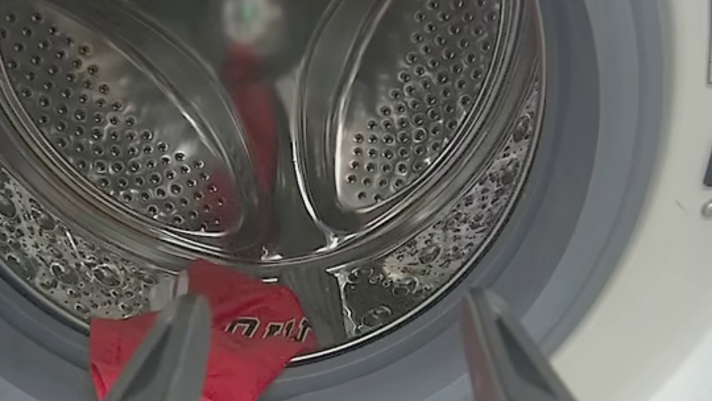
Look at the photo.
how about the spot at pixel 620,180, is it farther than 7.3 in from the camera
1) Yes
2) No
1

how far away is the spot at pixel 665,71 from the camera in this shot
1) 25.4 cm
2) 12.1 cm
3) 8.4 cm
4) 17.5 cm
1

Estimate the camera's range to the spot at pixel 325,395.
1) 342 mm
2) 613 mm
1

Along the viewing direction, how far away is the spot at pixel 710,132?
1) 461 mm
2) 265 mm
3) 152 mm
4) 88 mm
2

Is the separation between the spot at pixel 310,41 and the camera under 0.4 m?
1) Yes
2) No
2

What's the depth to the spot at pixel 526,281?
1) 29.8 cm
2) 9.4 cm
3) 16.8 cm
1

